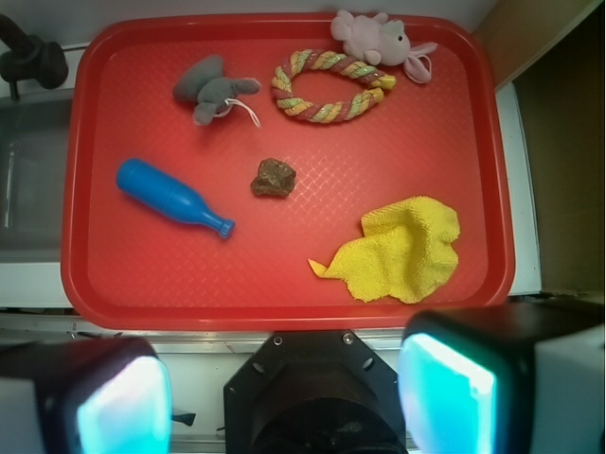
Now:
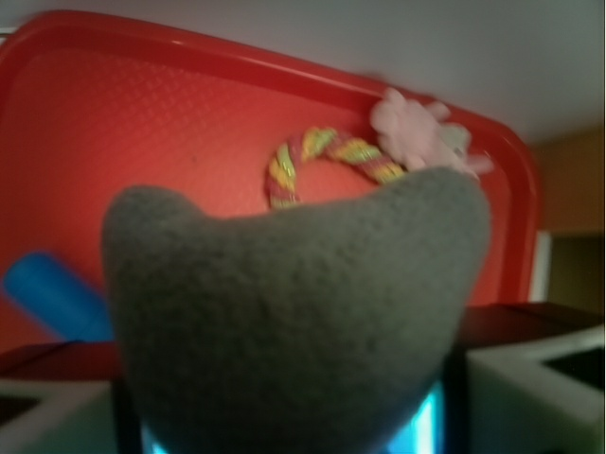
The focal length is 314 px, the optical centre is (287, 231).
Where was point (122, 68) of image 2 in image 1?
[168, 49]
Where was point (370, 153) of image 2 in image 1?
[339, 57]
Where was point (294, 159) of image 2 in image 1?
[287, 72]
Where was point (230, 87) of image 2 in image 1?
[236, 43]
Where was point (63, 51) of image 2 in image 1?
[130, 48]
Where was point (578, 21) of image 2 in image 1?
out of view
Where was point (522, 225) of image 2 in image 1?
[478, 84]
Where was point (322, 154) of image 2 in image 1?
[306, 68]
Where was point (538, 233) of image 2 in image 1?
[495, 89]
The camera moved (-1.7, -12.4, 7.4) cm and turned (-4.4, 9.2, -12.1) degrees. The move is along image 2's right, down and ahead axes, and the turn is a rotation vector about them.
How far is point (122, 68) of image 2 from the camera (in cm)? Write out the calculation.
Match in image 1: (168, 49)
Lens distortion: too large to triangulate
Depth: about 18.6 cm
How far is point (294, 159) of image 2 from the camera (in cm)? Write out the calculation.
Match in image 1: (287, 72)
Lens distortion: small
With the camera's turn undone = (287, 72) rotated by (4.4, -9.2, 12.1) degrees = (273, 38)
Shift in y = 38 - 159 = -121 px
Pixels from centre = 38 - 231 = -193 px
Depth = (focal length * move down - pixels from centre * move ahead) / shift = (314 * (-12.4) - (-193) * 7.4) / (-121) = (-3893.6 - (-1428.2)) / (-121) = -2465.4 / (-121) = 20.4 cm
